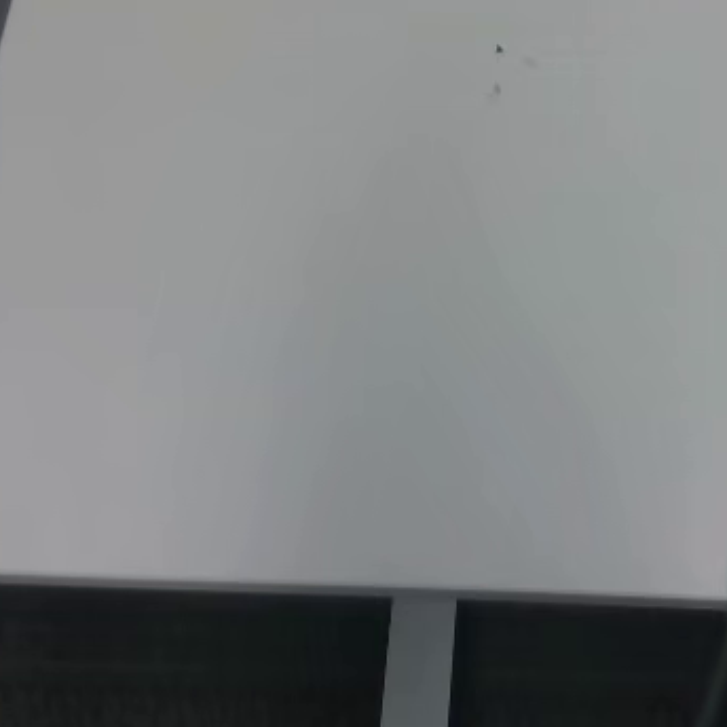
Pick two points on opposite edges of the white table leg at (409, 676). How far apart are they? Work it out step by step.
Physical size: about 6.5 cm
Edge pixels: (386, 675), (451, 680)
Apparent size = sqrt((451 - 386)^2 + (680 - 675)^2) = 65 px
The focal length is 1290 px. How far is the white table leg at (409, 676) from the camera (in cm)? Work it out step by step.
Depth = focal length * physical size / apparent size = 1290 * 6.5 / 65 = 129.0 cm
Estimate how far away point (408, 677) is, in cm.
129.3
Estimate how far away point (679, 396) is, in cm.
51.4
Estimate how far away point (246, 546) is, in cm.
48.9
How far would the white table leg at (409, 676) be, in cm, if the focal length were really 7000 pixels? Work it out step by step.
Depth = focal length * physical size / apparent size = 7000 * 6.5 / 65 = 700.0 cm
